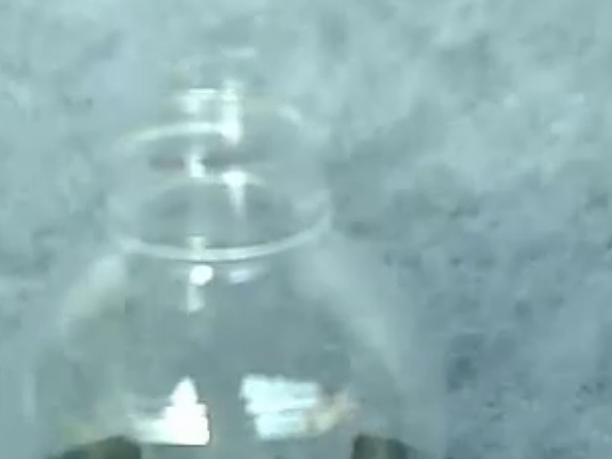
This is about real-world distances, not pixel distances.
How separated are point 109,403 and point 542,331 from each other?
61mm

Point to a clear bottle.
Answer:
(216, 409)

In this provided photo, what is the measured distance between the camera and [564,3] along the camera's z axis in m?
0.11

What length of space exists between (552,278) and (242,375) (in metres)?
0.04

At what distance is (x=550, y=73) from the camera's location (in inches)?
4.60

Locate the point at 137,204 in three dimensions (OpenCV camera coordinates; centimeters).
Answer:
(-2.2, -0.3, 11.7)

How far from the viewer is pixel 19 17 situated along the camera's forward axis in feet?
0.37

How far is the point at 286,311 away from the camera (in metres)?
0.12

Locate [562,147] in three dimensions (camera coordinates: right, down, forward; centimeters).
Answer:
(3.3, -1.0, 12.0)

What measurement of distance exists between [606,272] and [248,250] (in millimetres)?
50

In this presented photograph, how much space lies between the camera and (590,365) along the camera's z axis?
0.429ft

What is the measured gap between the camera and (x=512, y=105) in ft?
0.39

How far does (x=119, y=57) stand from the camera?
116mm

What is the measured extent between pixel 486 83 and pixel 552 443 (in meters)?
0.06

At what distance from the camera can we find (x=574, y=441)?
0.14 meters
